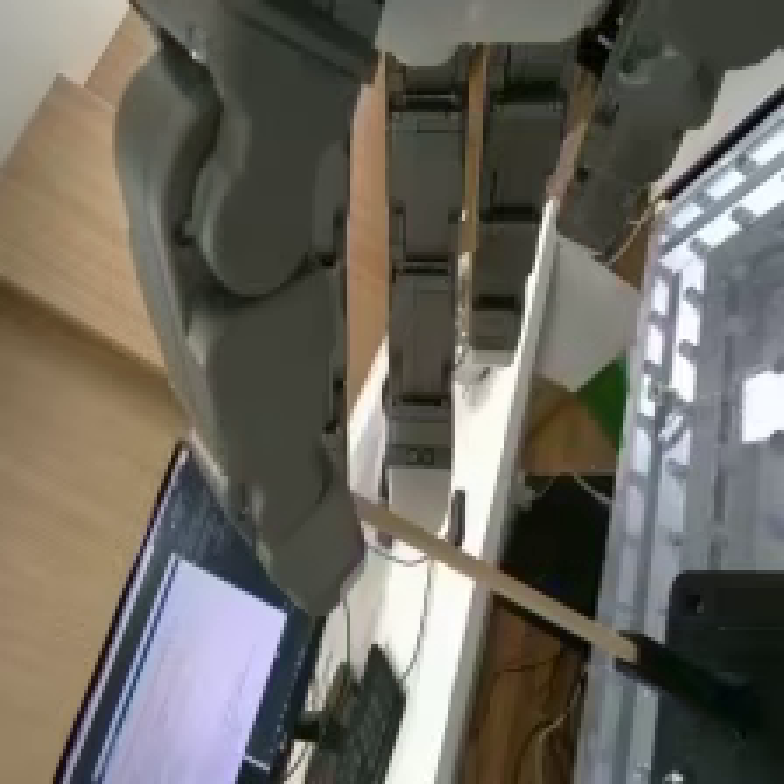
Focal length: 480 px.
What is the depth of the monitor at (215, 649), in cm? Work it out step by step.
Actual size: about 32.6 cm
Edge pixels: (115, 612), (306, 683)
Apparent size = sqrt((306 - 115)^2 + (683 - 612)^2) = 204 px
Depth = focal length * actual size / apparent size = 480 * 32.6 / 204 = 76.7 cm
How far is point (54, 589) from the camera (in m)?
2.17
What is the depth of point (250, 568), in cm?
81.1
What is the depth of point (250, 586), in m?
0.81
